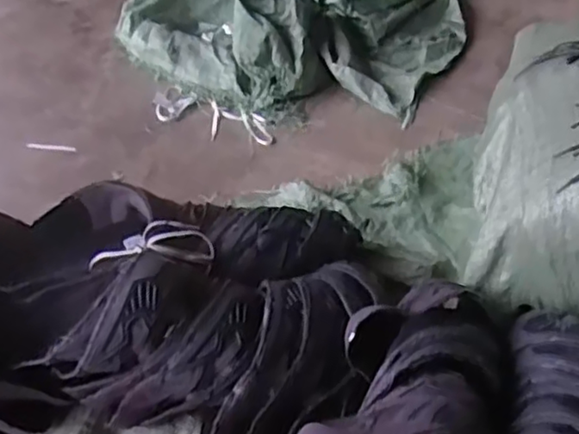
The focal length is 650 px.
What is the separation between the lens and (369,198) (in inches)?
45.04

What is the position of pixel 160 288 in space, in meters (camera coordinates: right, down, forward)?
(-0.145, 0.080, 0.746)

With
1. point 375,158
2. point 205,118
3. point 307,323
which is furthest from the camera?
point 205,118

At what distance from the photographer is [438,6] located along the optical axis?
1.57 m

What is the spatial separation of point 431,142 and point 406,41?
354mm

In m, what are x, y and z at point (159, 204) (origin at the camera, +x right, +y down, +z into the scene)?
(-0.181, -0.018, 0.923)

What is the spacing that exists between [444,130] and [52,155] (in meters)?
0.78

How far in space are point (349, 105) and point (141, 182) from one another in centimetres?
45.6

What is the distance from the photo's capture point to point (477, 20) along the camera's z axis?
1.61m

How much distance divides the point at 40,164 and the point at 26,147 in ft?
0.19

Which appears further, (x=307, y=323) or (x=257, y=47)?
(x=257, y=47)

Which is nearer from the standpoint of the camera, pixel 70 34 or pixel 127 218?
pixel 127 218

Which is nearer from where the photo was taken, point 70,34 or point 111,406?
point 111,406

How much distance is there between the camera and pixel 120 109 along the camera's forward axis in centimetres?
144.1

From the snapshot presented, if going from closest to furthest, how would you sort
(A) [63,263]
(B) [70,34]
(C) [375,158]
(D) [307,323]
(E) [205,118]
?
1. (D) [307,323]
2. (A) [63,263]
3. (C) [375,158]
4. (E) [205,118]
5. (B) [70,34]

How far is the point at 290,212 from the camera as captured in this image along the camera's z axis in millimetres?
924

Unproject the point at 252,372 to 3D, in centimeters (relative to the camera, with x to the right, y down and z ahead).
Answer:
(-4.1, 17.7, 74.9)

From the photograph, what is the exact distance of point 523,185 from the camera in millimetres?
814

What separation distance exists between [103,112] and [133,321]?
2.718ft

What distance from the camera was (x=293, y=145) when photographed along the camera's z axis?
129.5 cm

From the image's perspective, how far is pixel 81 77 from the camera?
1566mm

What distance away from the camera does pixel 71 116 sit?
1.43 metres

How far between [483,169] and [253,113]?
0.58 m
